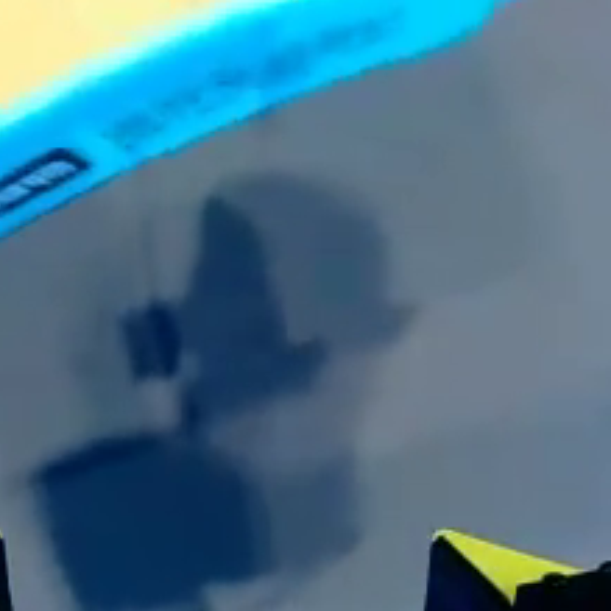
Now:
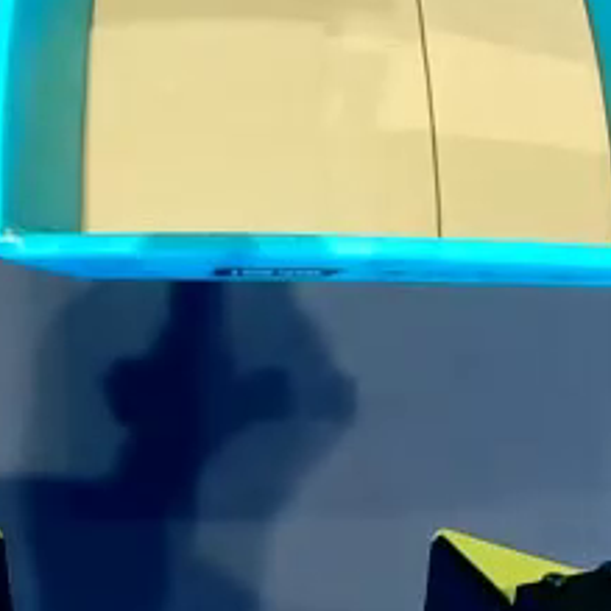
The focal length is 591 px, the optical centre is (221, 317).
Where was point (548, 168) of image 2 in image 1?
out of view
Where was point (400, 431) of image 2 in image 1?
[278, 278]
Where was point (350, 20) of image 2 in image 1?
out of view
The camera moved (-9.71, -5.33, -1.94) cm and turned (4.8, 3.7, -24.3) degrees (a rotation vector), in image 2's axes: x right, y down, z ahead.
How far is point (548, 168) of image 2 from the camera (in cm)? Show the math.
In image 1: out of view, so can't triangulate
Depth by eye ≈ 33.8 cm
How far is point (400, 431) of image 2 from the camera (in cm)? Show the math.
In image 1: (278, 278)
Lens distortion: too large to triangulate
Depth by eye ≈ 34.2 cm
